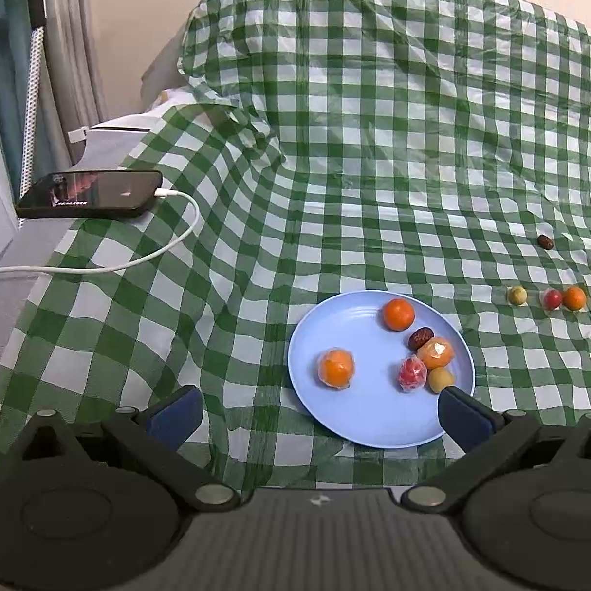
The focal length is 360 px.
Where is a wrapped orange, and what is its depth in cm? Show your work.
Pixel: (336, 367)
Edges: (333, 388), (339, 349)
Span in the image = √((339 − 333)² + (388 − 349)²) = 39 px
Real span ≈ 3.9 cm
Depth = focal length × real span ÷ span in the image = 360 × 3.9 ÷ 39 = 36.0 cm
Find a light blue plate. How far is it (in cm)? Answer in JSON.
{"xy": [367, 414], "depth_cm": 34.1}
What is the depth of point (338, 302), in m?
0.419
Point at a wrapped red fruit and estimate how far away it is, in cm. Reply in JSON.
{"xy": [412, 374], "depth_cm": 35.1}
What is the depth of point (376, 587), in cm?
3.8
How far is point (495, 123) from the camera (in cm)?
57.9
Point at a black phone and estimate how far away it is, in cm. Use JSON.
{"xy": [89, 193], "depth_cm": 29.6}
